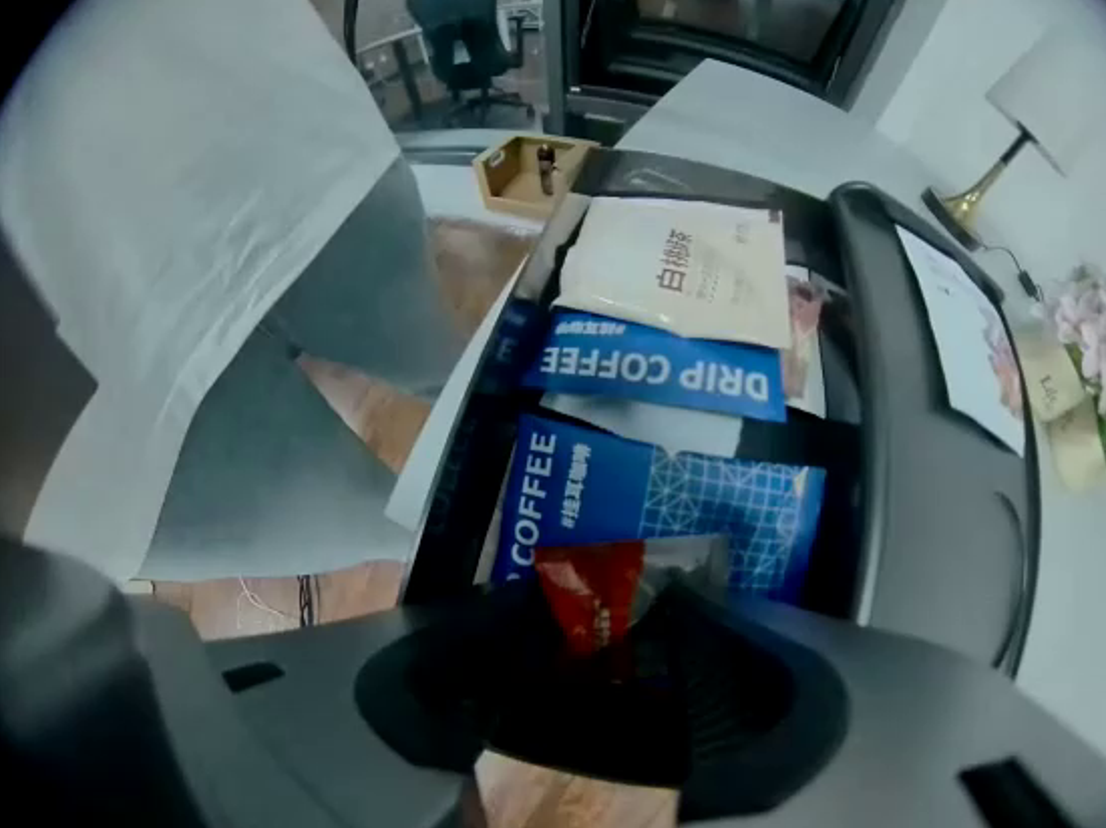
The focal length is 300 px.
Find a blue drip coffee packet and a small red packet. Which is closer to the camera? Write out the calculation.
Blue drip coffee packet: pixel (662, 368), depth ≈ 11.1 cm
Small red packet: pixel (592, 589), depth ≈ 8.4 cm
Depths: 8.4 < 11.1
Closer to the camera: small red packet
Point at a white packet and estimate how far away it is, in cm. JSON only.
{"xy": [672, 272], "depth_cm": 11.7}
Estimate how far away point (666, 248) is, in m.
0.122
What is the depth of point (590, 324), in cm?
12.1
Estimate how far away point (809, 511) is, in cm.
10.7
